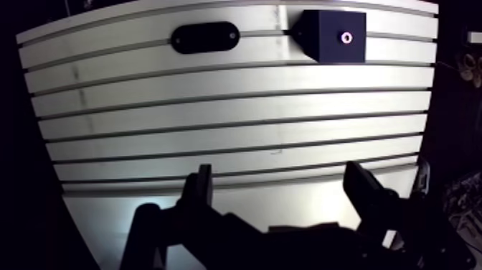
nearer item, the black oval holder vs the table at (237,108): The black oval holder
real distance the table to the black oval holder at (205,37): 129 mm
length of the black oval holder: 107 mm
